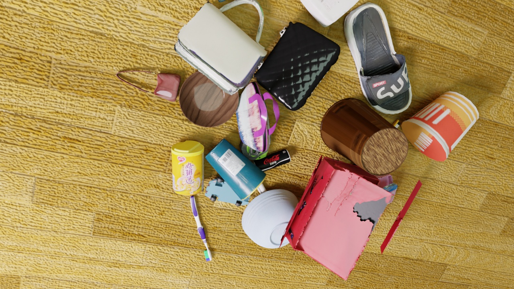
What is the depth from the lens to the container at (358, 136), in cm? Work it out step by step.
Edge pixels: (326, 112), (402, 163)
True span across the line of sight: about 19.6 cm
Span in the image = sqrt((402 - 326)^2 + (163 - 112)^2) = 92 px
Focal length: about 370 px
Depth = focal length * true span / span in the image = 370 * 19.6 / 92 = 78.8 cm
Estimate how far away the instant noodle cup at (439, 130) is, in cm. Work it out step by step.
Edge pixels: (461, 94), (417, 149)
True span across the line of sight: about 16.2 cm
Span in the image = sqrt((461 - 417)^2 + (149 - 94)^2) = 70 px
Depth = focal length * true span / span in the image = 370 * 16.2 / 70 = 85.6 cm
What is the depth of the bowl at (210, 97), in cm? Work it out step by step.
Edge pixels: (181, 86), (234, 113)
True span across the line of sight: about 12.1 cm
Span in the image = sqrt((234 - 181)^2 + (113 - 86)^2) = 59 px
Depth = focal length * true span / span in the image = 370 * 12.1 / 59 = 75.9 cm
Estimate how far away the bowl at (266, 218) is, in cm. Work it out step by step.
Edge pixels: (270, 190), (270, 248)
True span across the line of sight: about 13.7 cm
Span in the image = 248 - 190 = 58 px
Depth = focal length * true span / span in the image = 370 * 13.7 / 58 = 87.4 cm
